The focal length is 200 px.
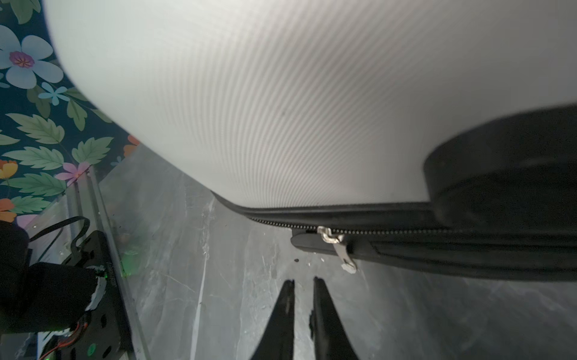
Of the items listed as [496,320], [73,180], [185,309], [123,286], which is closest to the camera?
[496,320]

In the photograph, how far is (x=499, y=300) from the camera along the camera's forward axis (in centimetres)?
14.2

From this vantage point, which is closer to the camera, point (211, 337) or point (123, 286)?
point (211, 337)

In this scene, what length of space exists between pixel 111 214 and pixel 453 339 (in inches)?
19.00

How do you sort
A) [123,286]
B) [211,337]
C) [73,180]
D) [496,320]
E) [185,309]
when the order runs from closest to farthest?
1. [496,320]
2. [211,337]
3. [185,309]
4. [123,286]
5. [73,180]

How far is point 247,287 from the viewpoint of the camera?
0.206 metres

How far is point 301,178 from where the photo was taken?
6.8 cm

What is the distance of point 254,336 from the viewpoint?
183 millimetres

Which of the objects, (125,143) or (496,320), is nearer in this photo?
(496,320)

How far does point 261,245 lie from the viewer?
223 millimetres

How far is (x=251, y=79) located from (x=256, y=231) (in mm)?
209

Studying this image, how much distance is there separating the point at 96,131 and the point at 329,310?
1.965 feet

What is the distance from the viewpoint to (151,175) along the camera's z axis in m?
0.363

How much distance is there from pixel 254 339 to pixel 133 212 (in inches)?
11.25

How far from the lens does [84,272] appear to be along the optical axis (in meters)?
0.249

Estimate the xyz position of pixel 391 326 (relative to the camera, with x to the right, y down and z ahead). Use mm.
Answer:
(69, 110, 155)

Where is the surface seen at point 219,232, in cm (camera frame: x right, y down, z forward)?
(-10.2, 6.8, 25.1)

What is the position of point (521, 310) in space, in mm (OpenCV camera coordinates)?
(149, 88, 136)

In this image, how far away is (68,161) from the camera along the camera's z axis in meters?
0.428

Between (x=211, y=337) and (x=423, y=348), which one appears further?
(x=211, y=337)

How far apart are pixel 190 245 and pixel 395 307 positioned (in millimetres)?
237

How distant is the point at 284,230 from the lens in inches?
8.77

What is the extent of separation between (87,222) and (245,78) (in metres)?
0.442
